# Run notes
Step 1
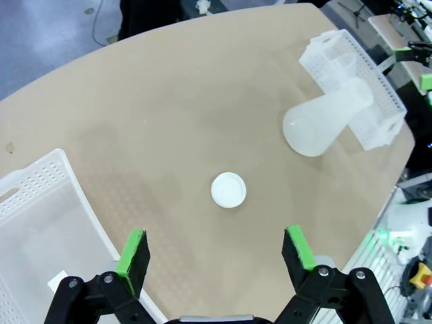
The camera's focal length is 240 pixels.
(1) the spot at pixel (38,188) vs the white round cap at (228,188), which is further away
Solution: The white round cap at (228,188)
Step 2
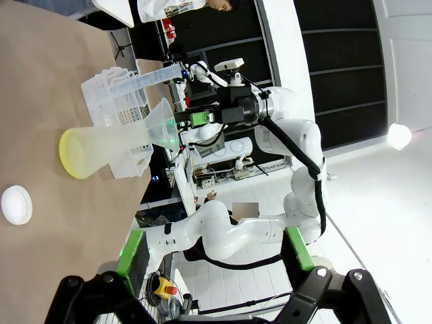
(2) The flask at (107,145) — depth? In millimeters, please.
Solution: Around 415mm
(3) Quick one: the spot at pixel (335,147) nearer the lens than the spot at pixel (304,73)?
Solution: No
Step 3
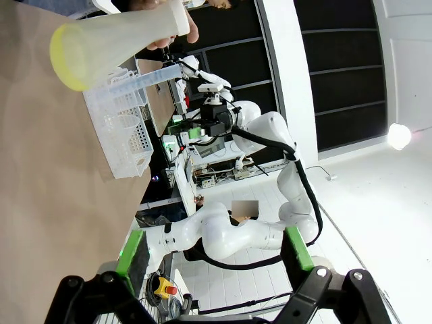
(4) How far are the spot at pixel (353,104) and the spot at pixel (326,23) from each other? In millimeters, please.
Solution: Around 1768mm
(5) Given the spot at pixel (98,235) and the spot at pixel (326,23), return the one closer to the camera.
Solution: The spot at pixel (98,235)
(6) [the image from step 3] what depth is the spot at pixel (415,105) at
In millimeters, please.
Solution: Around 3480mm
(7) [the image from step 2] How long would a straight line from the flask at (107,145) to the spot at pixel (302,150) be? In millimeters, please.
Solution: Around 431mm
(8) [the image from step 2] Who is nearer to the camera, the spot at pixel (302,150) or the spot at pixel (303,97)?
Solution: The spot at pixel (302,150)
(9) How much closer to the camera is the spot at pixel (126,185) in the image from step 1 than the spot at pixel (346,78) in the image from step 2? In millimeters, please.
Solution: 3926mm
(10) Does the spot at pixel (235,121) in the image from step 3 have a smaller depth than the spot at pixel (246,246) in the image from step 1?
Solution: No
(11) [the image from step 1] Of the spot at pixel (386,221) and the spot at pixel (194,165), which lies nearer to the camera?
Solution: The spot at pixel (194,165)
